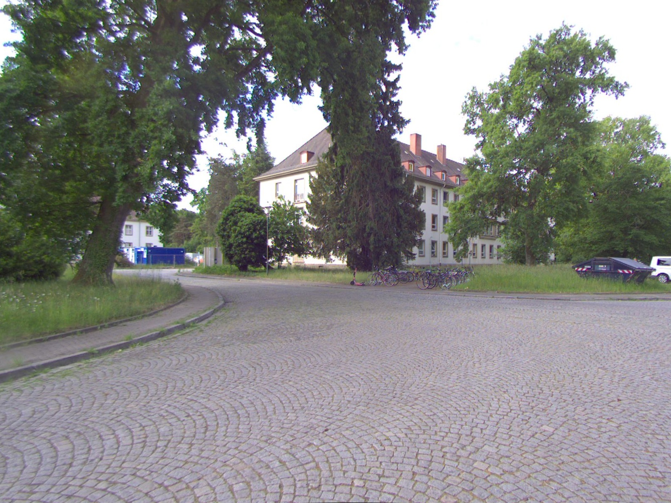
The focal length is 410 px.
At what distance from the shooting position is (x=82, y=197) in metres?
16.3

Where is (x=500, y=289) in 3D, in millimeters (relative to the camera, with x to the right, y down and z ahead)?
(7765, 1730, 19071)

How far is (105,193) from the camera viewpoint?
51.7 feet

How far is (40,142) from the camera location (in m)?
16.8

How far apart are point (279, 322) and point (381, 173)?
29353 mm

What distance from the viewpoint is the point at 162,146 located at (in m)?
10.6

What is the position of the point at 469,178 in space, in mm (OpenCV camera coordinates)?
(13767, -7153, 41665)

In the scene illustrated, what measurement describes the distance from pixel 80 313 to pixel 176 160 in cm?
498

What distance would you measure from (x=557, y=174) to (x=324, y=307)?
3160cm

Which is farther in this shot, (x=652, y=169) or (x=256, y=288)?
(x=652, y=169)

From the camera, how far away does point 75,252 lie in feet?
64.7

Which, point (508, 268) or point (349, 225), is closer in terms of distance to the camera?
point (508, 268)

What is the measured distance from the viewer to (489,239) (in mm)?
68815

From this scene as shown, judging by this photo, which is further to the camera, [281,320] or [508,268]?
[508,268]

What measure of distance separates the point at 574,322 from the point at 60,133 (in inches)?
781

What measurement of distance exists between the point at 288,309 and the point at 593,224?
4703cm

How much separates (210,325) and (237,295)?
7.28 meters

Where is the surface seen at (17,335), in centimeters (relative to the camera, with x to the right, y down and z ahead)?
(-547, 139, 738)

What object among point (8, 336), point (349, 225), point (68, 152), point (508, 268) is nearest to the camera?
point (8, 336)

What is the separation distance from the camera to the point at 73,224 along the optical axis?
1928 centimetres

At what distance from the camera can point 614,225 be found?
44113 millimetres

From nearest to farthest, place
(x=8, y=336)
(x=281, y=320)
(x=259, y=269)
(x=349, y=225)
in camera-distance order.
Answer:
(x=8, y=336)
(x=281, y=320)
(x=349, y=225)
(x=259, y=269)

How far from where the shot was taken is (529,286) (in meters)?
19.7
